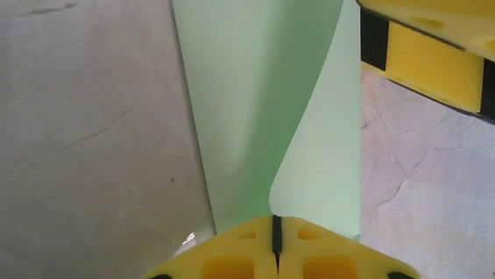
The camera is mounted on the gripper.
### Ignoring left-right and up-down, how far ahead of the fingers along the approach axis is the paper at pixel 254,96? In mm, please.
approx. 24 millimetres

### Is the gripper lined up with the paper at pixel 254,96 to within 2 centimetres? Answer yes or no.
no

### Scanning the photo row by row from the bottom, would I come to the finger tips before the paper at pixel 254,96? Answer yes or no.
yes

